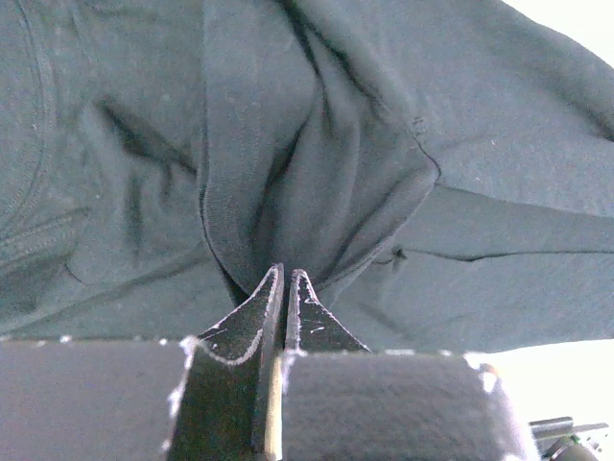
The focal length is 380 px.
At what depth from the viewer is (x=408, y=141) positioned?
23.6 cm

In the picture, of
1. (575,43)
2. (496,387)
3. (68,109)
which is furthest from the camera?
(575,43)

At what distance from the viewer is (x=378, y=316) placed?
0.935 feet

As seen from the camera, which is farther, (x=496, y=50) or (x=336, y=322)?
(x=496, y=50)

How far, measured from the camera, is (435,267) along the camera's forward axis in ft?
0.949

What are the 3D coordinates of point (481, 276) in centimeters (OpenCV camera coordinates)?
(14.7, 3.6, 31.2)

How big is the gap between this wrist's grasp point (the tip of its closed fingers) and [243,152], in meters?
0.078

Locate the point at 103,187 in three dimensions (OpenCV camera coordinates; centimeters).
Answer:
(-10.1, -2.2, 18.5)

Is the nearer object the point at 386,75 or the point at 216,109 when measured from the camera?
the point at 216,109

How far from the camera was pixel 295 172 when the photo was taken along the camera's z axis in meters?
0.211

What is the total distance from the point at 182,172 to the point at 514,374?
38.7 cm

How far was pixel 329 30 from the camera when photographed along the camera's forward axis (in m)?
0.196

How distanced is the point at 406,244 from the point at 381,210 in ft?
0.171

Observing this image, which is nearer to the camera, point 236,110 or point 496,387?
point 496,387

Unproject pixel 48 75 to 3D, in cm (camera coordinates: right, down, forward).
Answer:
(-11.5, -7.0, 16.6)

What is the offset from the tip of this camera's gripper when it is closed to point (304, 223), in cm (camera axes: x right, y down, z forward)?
(0.5, -2.3, 6.2)

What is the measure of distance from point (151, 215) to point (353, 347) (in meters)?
0.145

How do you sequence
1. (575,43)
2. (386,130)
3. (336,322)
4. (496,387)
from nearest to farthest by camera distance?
(496,387)
(336,322)
(386,130)
(575,43)

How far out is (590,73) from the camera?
0.267 metres

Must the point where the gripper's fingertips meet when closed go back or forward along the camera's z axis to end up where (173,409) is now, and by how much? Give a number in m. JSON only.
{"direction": "back", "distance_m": 0.116}

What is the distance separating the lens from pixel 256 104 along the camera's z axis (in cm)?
19.2

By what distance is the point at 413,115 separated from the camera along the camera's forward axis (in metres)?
0.230

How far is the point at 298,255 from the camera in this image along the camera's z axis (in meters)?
0.207

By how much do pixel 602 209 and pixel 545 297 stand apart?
0.317ft

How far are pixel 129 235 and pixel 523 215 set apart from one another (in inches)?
11.44

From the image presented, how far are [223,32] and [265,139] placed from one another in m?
0.054

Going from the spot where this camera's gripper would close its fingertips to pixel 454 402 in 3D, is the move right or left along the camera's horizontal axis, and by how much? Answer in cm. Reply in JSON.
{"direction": "right", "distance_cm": 1.8}
